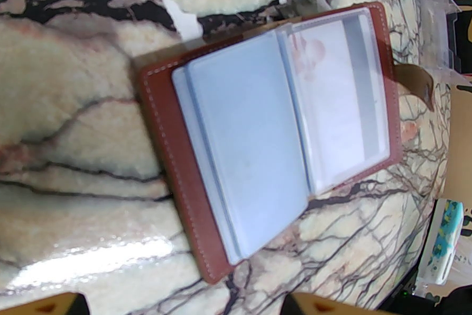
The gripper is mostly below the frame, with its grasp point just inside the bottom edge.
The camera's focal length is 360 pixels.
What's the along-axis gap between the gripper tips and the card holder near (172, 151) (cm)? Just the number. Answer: 5.6
